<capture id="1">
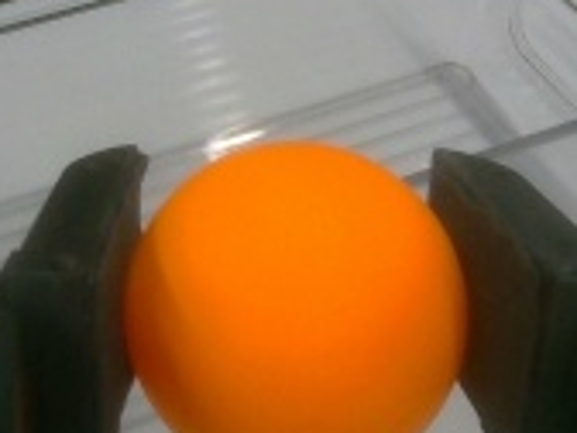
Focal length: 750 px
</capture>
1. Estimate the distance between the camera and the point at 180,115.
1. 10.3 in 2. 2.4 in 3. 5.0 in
1
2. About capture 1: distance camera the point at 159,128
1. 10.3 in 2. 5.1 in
1
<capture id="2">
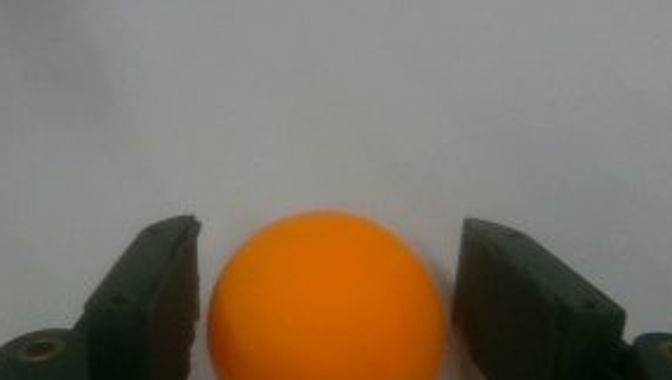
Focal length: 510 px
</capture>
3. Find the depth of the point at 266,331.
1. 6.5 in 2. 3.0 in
2
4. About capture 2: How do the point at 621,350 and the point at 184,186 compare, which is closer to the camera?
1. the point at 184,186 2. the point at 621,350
2
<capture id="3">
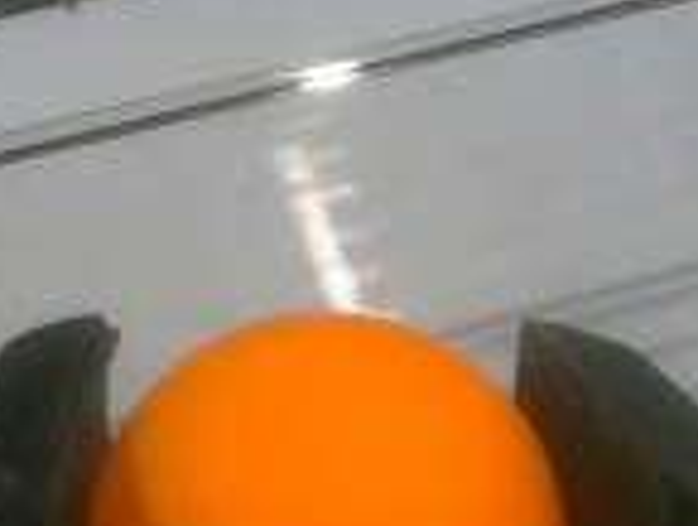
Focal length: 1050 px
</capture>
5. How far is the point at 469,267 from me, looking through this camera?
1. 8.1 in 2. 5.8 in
1
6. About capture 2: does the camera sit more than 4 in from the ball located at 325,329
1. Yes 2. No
2
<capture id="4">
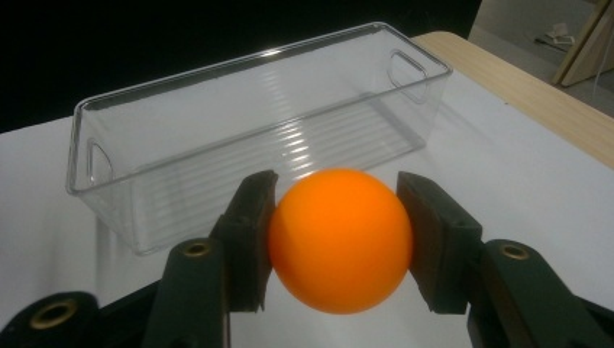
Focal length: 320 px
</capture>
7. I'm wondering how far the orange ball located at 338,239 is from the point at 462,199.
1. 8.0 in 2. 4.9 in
1
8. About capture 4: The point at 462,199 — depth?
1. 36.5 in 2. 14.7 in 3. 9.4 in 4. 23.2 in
3
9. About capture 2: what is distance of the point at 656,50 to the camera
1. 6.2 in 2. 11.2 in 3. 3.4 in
1
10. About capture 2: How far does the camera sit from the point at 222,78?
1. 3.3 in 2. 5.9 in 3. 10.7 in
2
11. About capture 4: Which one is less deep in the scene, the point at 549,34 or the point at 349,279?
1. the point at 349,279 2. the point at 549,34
1
